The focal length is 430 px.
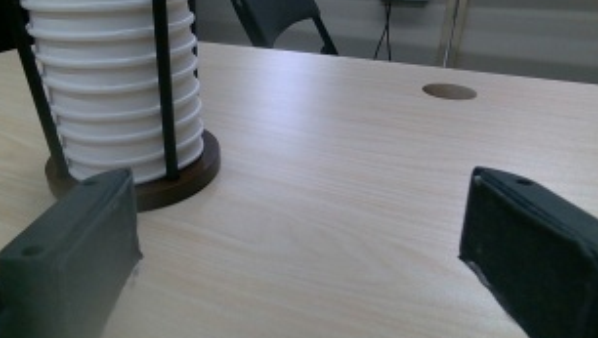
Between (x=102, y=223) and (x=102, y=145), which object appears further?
(x=102, y=145)

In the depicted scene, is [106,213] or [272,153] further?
[272,153]

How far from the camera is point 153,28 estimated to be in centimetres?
19.7

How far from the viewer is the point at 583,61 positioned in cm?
141.2

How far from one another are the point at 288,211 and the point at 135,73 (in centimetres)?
10.7

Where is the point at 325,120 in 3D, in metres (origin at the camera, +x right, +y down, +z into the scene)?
(0.021, -0.040, 0.350)

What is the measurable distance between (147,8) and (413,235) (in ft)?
0.557

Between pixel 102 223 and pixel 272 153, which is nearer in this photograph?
pixel 102 223

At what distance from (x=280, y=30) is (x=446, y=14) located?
79.8cm

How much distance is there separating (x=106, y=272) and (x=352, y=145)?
0.242 m

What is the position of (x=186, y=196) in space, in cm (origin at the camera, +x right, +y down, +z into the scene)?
(-6.5, 1.6, 23.9)

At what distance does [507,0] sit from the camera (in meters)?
1.401

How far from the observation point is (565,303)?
0.244 feet

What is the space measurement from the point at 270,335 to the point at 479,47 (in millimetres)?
1540

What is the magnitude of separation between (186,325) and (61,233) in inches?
4.26

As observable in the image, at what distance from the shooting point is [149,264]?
7.52 inches

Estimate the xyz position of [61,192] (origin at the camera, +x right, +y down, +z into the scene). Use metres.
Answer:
(-0.133, 0.013, 0.226)

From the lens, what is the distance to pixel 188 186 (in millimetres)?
239

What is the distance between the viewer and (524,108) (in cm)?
38.4

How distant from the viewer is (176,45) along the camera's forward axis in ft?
0.702

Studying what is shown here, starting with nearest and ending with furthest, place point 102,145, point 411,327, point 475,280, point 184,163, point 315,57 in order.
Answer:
1. point 411,327
2. point 475,280
3. point 102,145
4. point 184,163
5. point 315,57

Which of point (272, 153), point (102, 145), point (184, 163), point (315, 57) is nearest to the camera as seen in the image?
point (102, 145)

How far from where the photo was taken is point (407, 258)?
203mm
